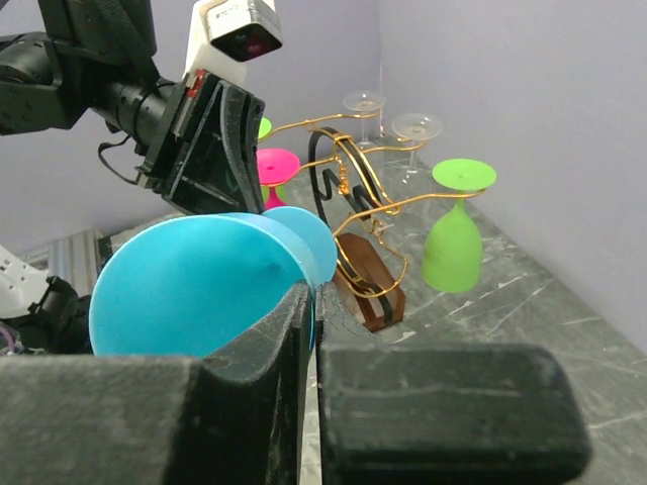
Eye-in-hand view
In this picture, how far from the camera is pixel (23, 347)?
1: 121.8 inches 2: 70.0 inches 3: 40.2 inches 4: 23.1 inches
4
How much farther away does pixel (112, 154) sit than pixel (30, 282)?
1: 13.5 inches 2: 9.2 inches
2
If I'm looking through this camera, how far away is pixel (68, 27)?
1: 16.3 inches 2: 7.2 inches 3: 10.8 inches
3
What's the distance from my viewpoint to pixel (251, 123)?
1: 12.2 inches 2: 7.5 inches
1
